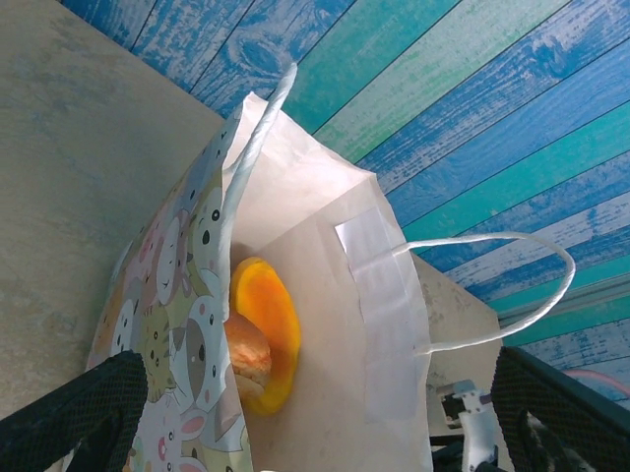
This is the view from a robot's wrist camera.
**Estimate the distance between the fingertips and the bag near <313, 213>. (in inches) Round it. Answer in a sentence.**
Right now, the bag near <313, 213> is 9 inches from the gripper tips.

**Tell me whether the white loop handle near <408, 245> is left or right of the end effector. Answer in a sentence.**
To line up with the white loop handle near <408, 245>, the gripper must shift right.

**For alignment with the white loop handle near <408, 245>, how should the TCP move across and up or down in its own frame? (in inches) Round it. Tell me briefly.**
Move 2 inches to the right and 2 inches down.

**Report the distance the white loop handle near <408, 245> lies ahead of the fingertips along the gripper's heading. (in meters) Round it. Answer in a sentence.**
The along-axis distance from the fingertips to the white loop handle near <408, 245> works out to 0.17 meters.

